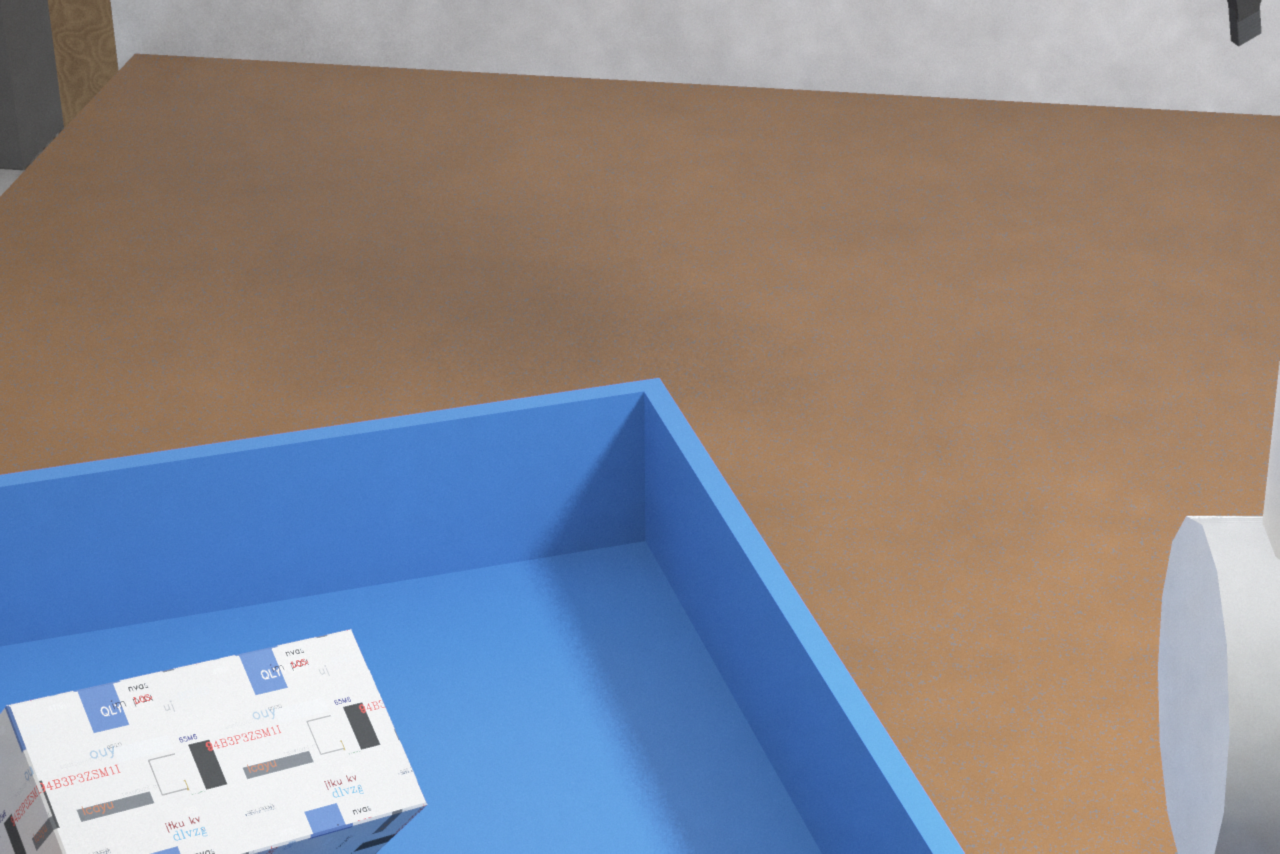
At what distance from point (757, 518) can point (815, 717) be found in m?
0.227

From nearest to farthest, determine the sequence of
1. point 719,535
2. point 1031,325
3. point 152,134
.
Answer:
point 719,535
point 1031,325
point 152,134

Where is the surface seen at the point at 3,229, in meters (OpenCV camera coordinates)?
(-0.341, -0.106, 1.354)

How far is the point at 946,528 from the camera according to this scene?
1.081 m

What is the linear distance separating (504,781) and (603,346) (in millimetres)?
351

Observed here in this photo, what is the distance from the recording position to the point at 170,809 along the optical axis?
761mm

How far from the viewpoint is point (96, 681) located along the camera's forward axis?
3.220 ft

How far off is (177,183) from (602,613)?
1.644 feet

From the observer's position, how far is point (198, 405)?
118.1cm

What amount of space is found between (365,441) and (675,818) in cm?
20.8

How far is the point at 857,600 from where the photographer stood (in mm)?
1032

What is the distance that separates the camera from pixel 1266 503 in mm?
655

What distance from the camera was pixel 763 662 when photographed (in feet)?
3.025

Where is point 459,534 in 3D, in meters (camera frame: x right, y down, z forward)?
(-0.074, 0.044, 1.040)

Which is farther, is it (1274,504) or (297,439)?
(297,439)

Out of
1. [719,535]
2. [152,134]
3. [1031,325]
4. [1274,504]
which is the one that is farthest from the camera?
[152,134]

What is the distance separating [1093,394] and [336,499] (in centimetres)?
37.7

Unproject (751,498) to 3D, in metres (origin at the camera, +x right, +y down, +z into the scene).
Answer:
(0.049, 0.031, 1.104)

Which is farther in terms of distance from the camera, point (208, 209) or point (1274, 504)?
point (208, 209)

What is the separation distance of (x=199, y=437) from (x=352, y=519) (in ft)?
0.529

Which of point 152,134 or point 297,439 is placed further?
point 152,134

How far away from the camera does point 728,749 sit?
94.0 cm

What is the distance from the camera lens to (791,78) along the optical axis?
4.976 feet
